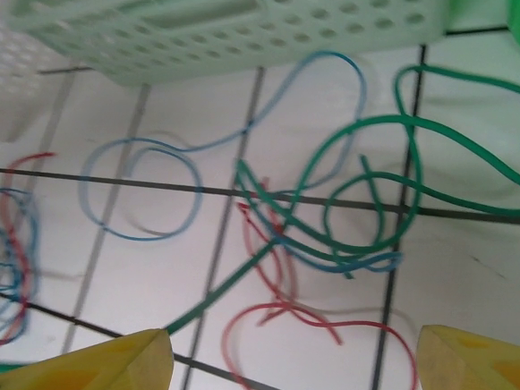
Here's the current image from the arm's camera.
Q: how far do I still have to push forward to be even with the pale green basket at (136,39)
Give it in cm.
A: 16.9 cm
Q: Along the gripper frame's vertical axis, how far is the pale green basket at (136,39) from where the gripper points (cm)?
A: 7.3 cm up
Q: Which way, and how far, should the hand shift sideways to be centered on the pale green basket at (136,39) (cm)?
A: 9.3 cm to the left
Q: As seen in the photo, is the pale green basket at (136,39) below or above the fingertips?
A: above
